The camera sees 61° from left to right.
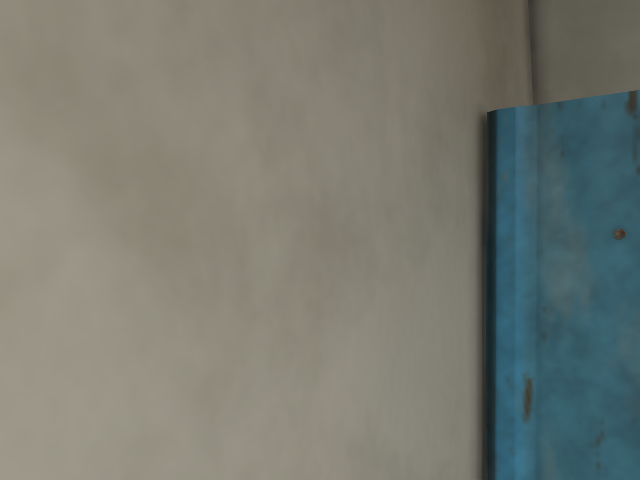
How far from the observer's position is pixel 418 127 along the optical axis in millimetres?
728

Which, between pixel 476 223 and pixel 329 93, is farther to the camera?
pixel 476 223

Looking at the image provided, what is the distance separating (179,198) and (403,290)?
35.8 centimetres

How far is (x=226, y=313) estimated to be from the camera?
0.47m

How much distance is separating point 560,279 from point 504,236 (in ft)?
0.34

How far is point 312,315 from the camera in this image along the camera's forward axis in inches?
22.04

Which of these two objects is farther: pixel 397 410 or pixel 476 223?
pixel 476 223

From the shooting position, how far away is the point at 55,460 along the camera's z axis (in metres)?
0.36

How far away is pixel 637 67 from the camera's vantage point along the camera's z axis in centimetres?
96.0

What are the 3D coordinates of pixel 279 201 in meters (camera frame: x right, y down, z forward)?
(-0.039, -0.037, 0.522)

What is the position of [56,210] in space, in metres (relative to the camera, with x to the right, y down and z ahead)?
(-0.173, -0.019, 0.359)

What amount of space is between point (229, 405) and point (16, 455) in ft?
0.57

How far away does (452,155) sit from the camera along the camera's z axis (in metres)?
0.81

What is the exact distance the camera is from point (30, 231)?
34.6cm

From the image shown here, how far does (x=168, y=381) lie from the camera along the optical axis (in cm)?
42.6

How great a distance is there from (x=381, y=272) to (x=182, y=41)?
0.35 meters

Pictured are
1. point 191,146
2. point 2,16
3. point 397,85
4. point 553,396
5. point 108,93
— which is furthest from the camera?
point 553,396

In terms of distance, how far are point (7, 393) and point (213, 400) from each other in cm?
16.7

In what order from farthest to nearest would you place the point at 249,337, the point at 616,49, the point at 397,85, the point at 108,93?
the point at 616,49 → the point at 397,85 → the point at 249,337 → the point at 108,93

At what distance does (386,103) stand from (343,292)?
241 millimetres

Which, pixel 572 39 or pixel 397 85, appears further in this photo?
pixel 572 39

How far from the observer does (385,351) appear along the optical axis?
2.187ft

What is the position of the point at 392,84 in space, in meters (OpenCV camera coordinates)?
(0.090, -0.193, 0.678)
